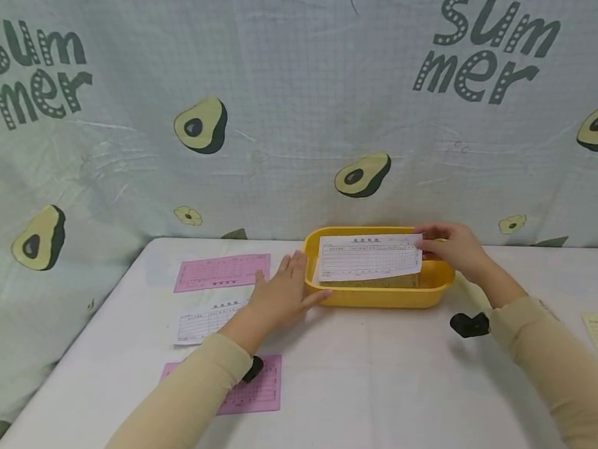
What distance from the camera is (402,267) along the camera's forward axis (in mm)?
548

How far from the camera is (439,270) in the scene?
625 mm

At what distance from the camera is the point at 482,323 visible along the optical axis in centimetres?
43.1

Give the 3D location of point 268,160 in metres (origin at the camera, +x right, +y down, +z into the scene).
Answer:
(-0.049, -0.116, 0.607)

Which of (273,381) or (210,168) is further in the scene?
(210,168)

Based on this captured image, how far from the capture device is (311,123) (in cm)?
55.0

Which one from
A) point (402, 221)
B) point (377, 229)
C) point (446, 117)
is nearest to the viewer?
point (446, 117)

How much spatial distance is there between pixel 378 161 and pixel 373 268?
0.191 m

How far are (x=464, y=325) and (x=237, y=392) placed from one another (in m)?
0.310

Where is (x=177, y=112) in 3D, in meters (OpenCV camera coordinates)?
(-0.182, -0.186, 0.567)

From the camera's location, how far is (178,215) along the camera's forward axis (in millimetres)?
729

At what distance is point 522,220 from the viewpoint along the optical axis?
24.91 inches

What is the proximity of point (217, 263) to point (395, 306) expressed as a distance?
0.333 m

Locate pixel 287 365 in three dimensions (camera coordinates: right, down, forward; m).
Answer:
(-0.016, 0.220, 0.511)

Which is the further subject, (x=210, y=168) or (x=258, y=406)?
(x=210, y=168)

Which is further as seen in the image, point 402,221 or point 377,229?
point 402,221

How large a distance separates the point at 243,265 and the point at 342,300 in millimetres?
209

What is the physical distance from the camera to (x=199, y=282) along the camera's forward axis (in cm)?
65.0

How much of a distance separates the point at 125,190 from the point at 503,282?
0.620m

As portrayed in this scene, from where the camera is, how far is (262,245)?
0.734 m

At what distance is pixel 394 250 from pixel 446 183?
15.9 cm

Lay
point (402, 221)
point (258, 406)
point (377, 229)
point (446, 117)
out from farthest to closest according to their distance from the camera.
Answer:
1. point (402, 221)
2. point (377, 229)
3. point (446, 117)
4. point (258, 406)

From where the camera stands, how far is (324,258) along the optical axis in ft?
1.943
